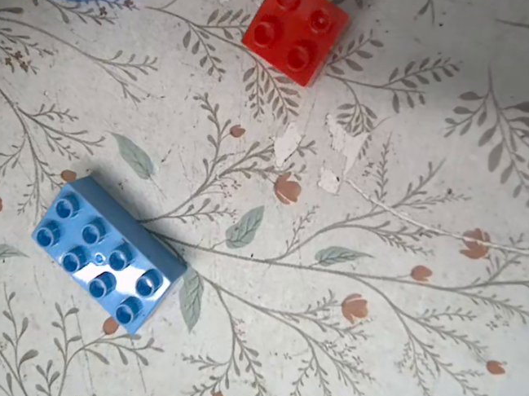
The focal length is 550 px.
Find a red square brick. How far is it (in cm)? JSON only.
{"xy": [297, 26], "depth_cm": 21.5}
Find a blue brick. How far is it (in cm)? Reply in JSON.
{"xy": [91, 236], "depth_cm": 24.0}
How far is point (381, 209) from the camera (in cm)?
23.4
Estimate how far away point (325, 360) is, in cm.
24.6
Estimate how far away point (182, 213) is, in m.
0.254
